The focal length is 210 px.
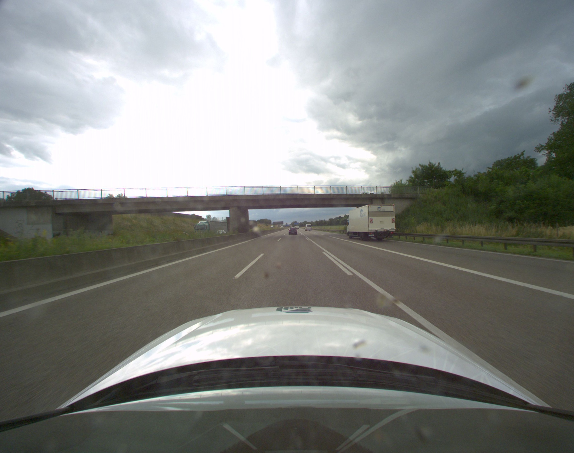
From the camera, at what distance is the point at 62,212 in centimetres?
2675

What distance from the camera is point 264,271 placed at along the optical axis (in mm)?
7309

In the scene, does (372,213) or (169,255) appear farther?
(372,213)

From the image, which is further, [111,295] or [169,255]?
[169,255]

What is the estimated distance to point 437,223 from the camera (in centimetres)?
2182

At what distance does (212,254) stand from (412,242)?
15753 mm

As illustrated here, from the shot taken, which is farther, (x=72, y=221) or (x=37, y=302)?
(x=72, y=221)

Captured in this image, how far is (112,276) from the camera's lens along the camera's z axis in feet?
23.4

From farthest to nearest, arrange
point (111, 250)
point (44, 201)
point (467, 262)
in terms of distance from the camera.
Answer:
point (44, 201)
point (467, 262)
point (111, 250)

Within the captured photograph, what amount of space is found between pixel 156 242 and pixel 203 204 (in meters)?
20.5

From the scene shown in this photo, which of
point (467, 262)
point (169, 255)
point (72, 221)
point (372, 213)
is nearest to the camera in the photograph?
point (467, 262)

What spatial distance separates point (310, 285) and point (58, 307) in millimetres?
5287

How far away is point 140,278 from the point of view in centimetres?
681

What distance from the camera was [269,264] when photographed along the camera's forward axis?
8764 mm

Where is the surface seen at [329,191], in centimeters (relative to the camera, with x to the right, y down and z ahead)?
(575, -492, 3179)

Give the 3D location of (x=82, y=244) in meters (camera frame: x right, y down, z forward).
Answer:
(-6.73, 0.62, 6.91)

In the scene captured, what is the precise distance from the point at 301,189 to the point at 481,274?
26.0 m

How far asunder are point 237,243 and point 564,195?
121 ft

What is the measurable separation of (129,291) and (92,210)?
1208 inches

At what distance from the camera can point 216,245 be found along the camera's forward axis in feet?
55.4

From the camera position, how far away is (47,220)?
2608 centimetres

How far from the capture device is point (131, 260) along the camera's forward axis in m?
8.11

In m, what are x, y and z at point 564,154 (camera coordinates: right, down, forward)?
(46.69, -11.89, 36.67)
